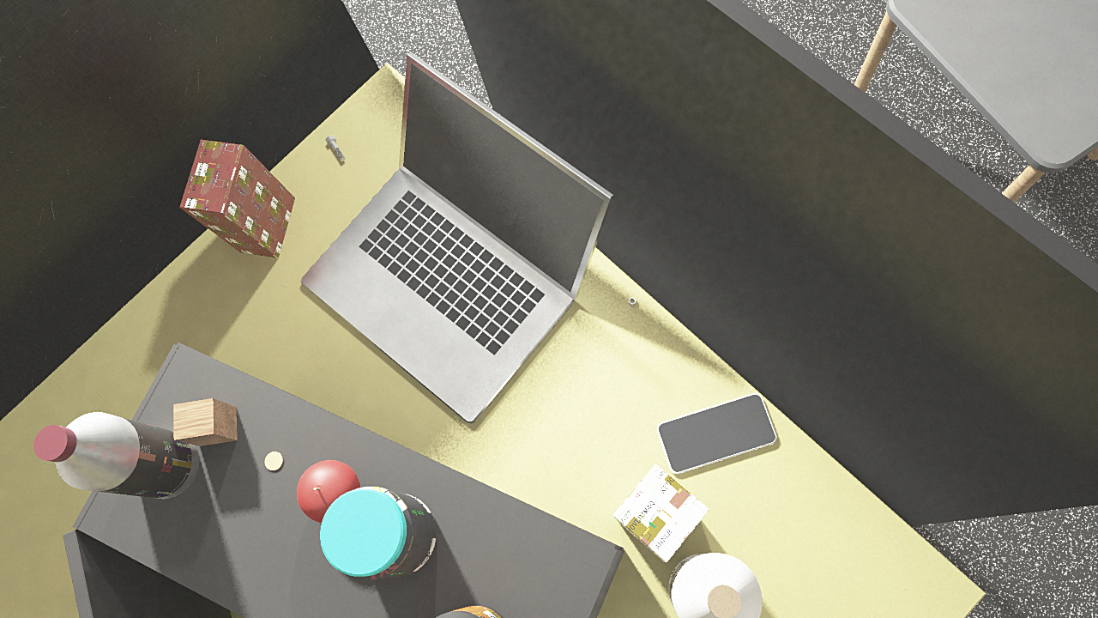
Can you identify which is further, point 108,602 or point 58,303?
point 58,303

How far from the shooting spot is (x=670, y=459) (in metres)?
1.144

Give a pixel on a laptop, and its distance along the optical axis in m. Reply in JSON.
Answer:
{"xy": [462, 246], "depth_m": 1.254}

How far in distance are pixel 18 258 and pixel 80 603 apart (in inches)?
21.72

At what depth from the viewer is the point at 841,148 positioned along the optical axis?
2.796ft

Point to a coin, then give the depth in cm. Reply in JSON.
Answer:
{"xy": [274, 461], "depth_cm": 89.9}

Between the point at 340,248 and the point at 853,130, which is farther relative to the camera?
the point at 340,248

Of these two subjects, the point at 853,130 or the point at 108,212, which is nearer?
the point at 853,130

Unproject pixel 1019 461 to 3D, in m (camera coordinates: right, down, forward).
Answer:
(0.594, 0.192, 1.099)

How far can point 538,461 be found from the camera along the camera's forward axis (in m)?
1.171

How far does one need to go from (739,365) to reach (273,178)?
101.9 centimetres

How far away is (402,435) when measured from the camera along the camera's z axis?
3.938ft

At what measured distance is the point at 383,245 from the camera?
1.267 m

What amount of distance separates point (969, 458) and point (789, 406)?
21.34 inches

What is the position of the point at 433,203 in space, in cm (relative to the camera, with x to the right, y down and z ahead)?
(-16.9, -15.4, 127.7)

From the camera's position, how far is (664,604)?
1.104m

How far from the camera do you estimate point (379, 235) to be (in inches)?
50.06

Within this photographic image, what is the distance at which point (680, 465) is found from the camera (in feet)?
3.743

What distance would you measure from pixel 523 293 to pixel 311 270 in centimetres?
31.5
